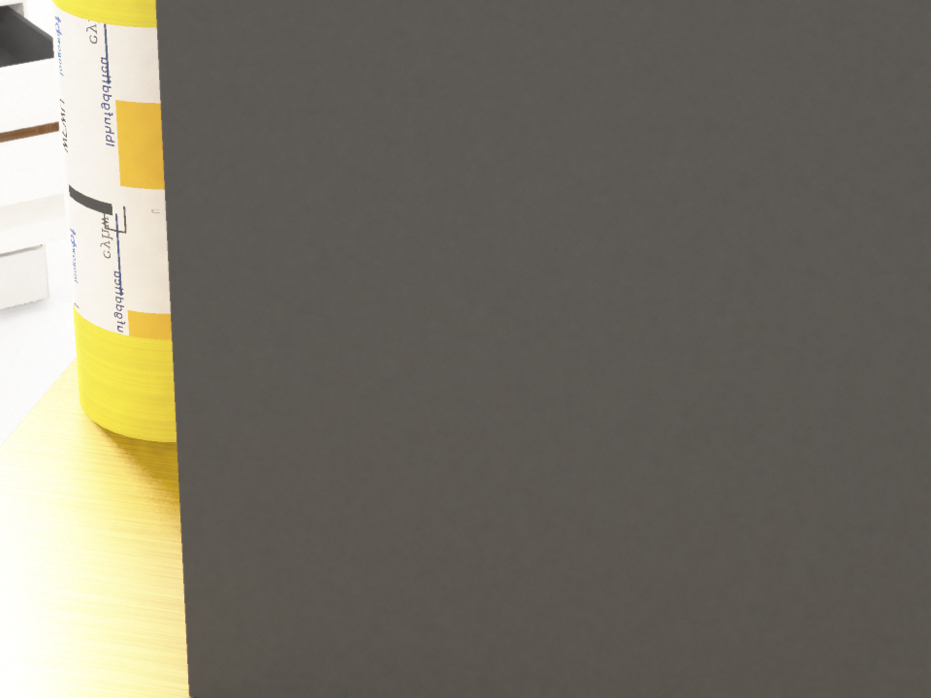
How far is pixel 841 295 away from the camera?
1.629 ft

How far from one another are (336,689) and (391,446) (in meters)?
0.08

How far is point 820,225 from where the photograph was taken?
1.607ft

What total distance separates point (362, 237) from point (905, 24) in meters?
0.14

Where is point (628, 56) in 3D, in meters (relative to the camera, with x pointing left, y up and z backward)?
(-0.038, 0.068, -0.482)

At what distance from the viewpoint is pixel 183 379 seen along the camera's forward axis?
0.55 metres

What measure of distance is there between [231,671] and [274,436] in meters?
0.08

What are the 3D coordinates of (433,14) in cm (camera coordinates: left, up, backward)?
(0.8, 7.8, -48.8)

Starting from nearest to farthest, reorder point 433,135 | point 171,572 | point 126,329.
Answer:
point 433,135
point 171,572
point 126,329

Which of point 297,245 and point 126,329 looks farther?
point 126,329

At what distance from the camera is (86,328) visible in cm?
72.0

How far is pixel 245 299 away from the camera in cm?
53.3

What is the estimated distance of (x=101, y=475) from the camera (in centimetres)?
70.4

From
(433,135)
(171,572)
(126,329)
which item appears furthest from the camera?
(126,329)

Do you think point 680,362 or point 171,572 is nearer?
point 680,362

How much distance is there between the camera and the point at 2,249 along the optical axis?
2.55 metres

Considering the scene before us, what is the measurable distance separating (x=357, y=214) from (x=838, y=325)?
120 millimetres

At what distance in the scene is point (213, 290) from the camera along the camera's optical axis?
0.53 metres

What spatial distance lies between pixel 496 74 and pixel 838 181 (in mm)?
84

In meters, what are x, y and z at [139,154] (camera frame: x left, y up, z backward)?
(0.106, 0.063, -0.676)

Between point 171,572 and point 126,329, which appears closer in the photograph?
point 171,572

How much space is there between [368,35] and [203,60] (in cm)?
4.3

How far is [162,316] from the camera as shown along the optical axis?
0.70 m
